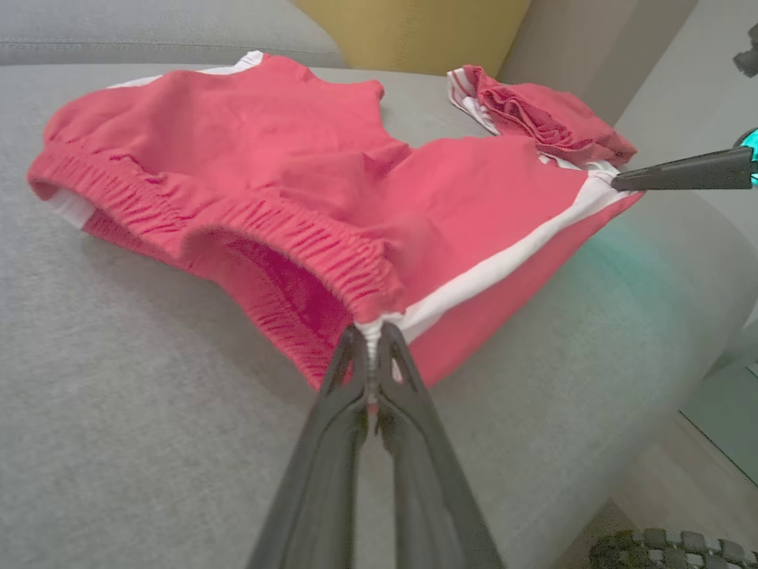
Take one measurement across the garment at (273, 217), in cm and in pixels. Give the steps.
Physical size ≈ 30.5 cm
Edges: (49, 203), (587, 239)
Size in the image = sqrt((587 - 49)^2 + (239 - 203)^2) = 539 px
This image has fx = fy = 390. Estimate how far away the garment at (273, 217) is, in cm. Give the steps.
Distance = focal length * physical size / size in the image = 390 * 30.5 / 539 = 22.1 cm
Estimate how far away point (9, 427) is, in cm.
12.9
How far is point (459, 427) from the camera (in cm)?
18.8
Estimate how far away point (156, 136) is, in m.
0.19
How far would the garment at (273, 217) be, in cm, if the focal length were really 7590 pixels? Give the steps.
Distance = focal length * physical size / size in the image = 7590 * 30.5 / 539 = 429.5 cm
